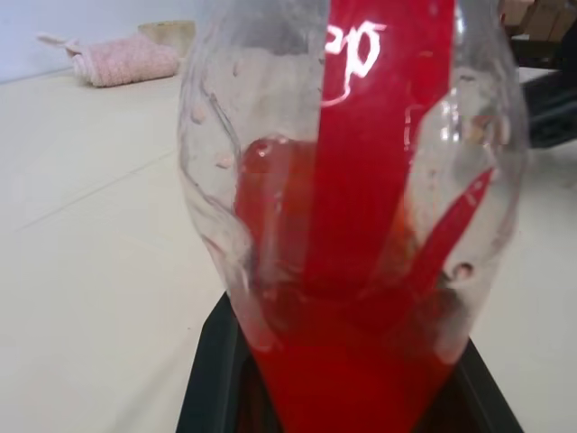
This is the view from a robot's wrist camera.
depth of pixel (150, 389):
0.131 meters
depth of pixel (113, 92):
0.444 meters
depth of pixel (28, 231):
0.210 meters
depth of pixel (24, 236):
0.205 meters
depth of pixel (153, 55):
0.491 meters
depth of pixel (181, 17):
0.700 meters
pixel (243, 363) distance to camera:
0.061 meters
